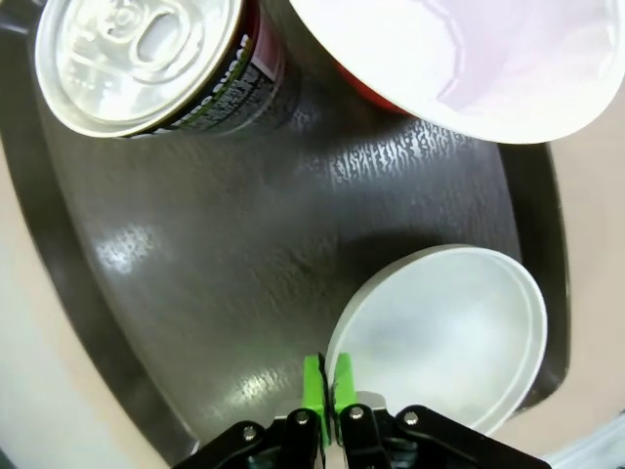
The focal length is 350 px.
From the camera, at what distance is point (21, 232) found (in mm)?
172

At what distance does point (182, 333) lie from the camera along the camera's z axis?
0.193m

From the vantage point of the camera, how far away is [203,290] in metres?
0.183

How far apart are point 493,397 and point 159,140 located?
0.722 feet

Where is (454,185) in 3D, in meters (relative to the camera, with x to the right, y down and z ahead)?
(0.068, -0.034, 0.166)

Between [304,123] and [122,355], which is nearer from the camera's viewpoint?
[304,123]

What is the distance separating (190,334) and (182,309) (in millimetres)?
17

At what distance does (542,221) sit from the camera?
17.3 centimetres

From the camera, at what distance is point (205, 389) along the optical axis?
20.8cm

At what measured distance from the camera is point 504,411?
159 millimetres

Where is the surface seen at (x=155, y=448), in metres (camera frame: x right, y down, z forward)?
(-0.124, 0.148, 0.218)

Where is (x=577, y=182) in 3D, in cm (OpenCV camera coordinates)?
(15.4, -4.2, 16.8)

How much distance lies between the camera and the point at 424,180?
6.51 inches

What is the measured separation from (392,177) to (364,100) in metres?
0.040

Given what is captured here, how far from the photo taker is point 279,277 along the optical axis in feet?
0.598

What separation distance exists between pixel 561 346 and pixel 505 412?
0.261 ft

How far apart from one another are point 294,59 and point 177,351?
17.5cm

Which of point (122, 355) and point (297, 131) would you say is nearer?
point (297, 131)

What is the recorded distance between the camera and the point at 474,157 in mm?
162

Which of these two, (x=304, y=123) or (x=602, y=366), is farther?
(x=602, y=366)
